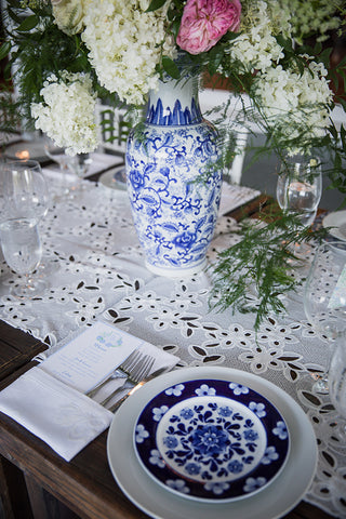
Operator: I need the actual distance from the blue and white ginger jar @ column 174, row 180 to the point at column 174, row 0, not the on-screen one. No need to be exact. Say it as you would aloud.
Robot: twenty-eight centimetres
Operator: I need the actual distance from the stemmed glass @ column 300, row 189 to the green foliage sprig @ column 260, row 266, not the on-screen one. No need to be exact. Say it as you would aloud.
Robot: twenty-four centimetres
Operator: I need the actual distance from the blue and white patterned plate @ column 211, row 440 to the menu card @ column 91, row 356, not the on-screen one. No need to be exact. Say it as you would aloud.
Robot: twenty-four centimetres
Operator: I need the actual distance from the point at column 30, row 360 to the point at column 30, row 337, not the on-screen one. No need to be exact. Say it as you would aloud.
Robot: five centimetres
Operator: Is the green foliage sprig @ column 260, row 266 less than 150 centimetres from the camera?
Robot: yes
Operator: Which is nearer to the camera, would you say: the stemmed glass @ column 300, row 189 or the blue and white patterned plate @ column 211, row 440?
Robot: the blue and white patterned plate
